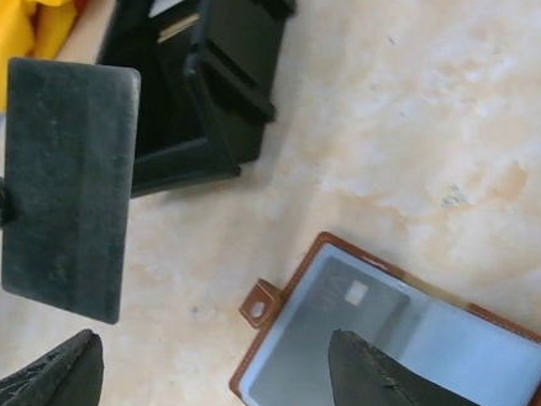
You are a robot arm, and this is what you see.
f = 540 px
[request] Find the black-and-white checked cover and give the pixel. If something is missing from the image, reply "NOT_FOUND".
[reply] NOT_FOUND
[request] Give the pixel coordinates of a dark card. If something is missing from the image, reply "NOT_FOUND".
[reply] (68, 189)
